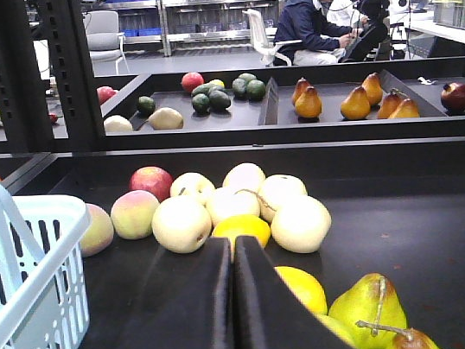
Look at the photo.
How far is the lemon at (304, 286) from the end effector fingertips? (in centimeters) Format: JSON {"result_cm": 35.7}
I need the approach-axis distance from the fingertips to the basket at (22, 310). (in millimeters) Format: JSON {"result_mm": 158}
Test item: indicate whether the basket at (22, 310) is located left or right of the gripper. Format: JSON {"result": "left"}
